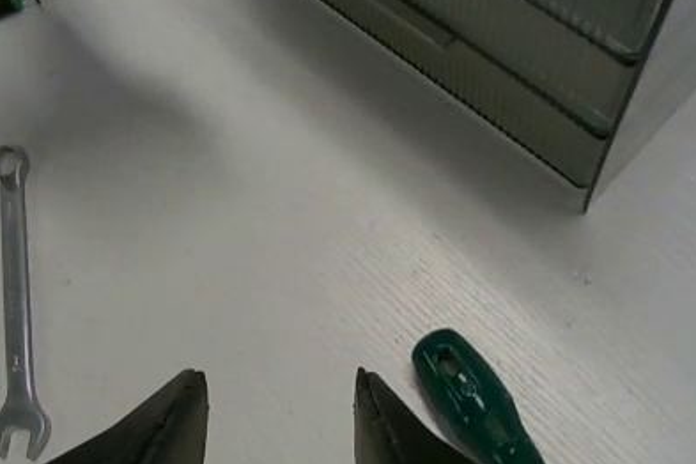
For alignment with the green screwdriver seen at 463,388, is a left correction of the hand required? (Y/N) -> N
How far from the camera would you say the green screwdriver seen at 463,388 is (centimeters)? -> 30.2 centimetres
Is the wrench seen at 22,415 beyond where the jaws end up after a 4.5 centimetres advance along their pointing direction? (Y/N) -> Y
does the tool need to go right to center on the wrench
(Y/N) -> N
